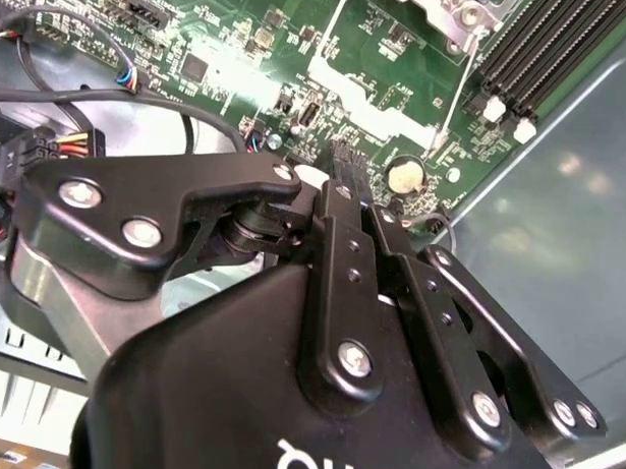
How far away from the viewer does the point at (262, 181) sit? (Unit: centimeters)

10.9 centimeters.

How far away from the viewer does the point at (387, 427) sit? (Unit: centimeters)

6.7 centimeters.

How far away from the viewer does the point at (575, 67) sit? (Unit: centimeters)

19.1 centimeters.

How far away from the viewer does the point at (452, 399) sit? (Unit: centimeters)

7.1 centimeters.

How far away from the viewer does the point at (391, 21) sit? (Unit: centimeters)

18.4 centimeters.

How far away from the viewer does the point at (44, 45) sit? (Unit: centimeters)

20.6 centimeters.

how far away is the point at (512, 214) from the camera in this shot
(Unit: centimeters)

21.9 centimeters.

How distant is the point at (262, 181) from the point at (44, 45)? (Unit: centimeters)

18.0 centimeters.

